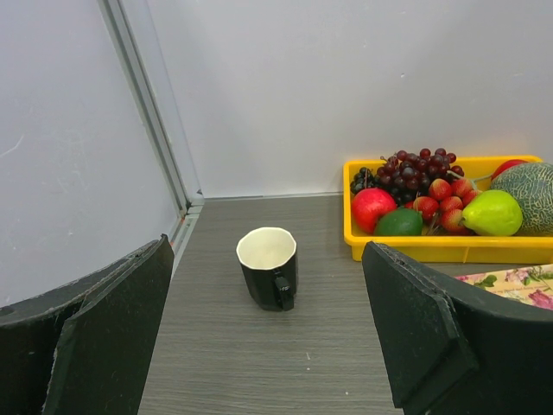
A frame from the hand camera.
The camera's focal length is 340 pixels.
Input: Would a 5.6 cm slot accommodate the black cup widthwise?
Output: no
Input: So how far away from us is the black cup in this picture in centimetres?
Output: 51
Input: Whats the length of the black cup
[centimetres]
Output: 12
